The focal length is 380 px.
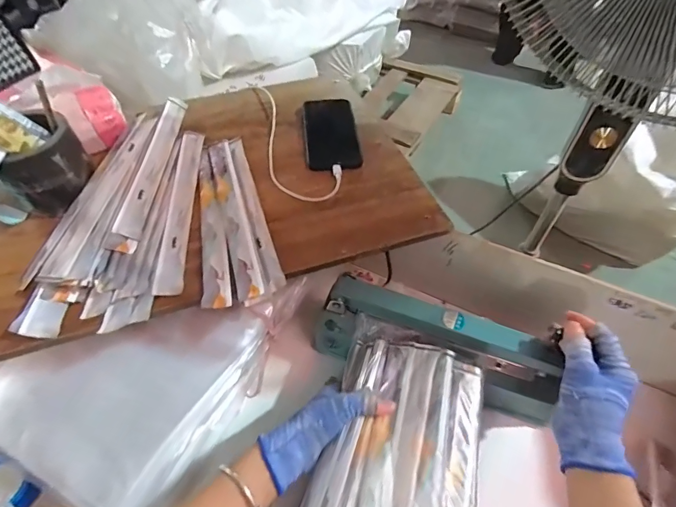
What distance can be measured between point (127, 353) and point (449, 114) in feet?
5.583

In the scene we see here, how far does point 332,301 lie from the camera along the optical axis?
0.451 metres

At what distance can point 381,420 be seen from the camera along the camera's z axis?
14.80 inches

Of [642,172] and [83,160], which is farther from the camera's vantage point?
[642,172]

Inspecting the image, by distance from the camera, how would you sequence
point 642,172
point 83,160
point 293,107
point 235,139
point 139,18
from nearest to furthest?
point 83,160 < point 235,139 < point 293,107 < point 139,18 < point 642,172

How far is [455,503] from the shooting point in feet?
1.073

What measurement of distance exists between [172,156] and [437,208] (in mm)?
365

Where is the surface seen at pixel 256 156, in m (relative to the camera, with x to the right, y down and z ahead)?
(-0.118, -0.140, 0.544)

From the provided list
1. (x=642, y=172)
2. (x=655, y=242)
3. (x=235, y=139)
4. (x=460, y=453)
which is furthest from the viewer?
(x=655, y=242)

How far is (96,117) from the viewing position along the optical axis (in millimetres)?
528

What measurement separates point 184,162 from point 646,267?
1.382 metres

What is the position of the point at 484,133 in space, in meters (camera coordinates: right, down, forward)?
(0.667, -0.548, 1.728)

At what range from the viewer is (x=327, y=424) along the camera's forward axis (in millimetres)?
361

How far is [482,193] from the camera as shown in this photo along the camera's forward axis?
4.558 feet

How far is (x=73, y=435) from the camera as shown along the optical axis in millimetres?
389

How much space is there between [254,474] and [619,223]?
1290 millimetres

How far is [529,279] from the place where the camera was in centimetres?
47.1

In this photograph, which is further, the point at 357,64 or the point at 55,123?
the point at 357,64

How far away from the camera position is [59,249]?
0.405 meters

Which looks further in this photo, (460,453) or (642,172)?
(642,172)

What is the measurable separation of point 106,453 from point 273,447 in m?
0.180

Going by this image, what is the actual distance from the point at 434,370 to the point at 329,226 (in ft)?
0.662

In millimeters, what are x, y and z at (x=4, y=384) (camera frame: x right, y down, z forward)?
(-361, 142, 410)
